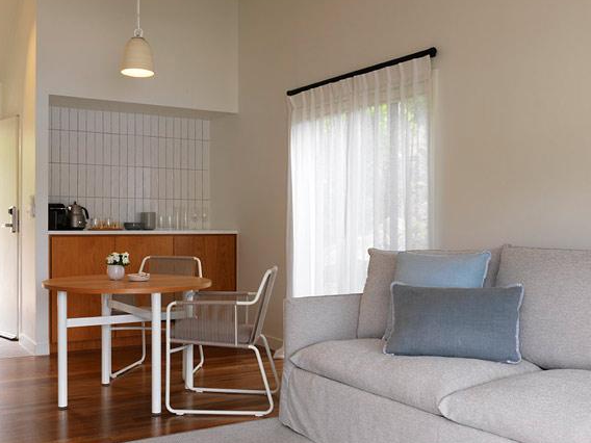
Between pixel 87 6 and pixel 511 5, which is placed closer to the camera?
pixel 511 5

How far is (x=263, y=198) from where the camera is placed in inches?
242

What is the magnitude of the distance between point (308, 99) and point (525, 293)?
283 centimetres

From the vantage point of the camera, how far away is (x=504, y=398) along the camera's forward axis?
94.9 inches

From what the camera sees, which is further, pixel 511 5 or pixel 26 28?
pixel 26 28

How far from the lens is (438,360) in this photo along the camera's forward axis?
288 centimetres

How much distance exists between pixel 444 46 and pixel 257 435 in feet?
8.24

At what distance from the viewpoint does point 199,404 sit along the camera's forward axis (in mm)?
4019

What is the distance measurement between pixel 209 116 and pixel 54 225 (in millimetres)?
1779

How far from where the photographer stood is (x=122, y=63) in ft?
15.6

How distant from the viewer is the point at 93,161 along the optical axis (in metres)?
6.52

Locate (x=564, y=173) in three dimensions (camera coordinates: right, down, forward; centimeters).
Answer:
(134, -24, 369)

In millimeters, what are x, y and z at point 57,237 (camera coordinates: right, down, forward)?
(-1863, 129, 5677)

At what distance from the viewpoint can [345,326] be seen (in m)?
3.61

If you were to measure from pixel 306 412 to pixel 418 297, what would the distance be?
0.80 metres

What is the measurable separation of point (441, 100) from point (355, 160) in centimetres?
77

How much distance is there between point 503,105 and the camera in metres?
4.04

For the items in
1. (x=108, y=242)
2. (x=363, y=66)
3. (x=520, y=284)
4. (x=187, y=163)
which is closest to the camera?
(x=520, y=284)

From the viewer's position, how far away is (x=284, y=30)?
594cm

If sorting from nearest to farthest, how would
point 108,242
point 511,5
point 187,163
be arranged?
point 511,5 → point 108,242 → point 187,163

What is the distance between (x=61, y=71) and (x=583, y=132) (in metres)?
3.88

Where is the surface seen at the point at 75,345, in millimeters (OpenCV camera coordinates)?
(-1791, 1012, 5833)

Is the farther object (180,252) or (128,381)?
(180,252)
